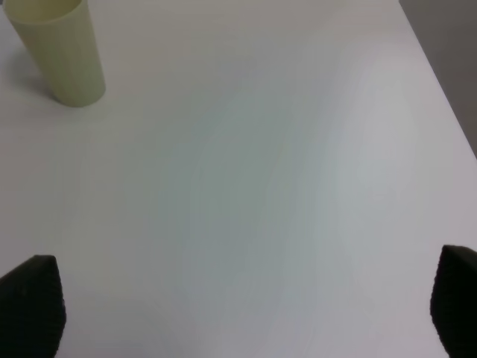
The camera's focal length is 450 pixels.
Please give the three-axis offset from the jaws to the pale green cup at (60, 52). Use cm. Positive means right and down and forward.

(-13, -3, +27)

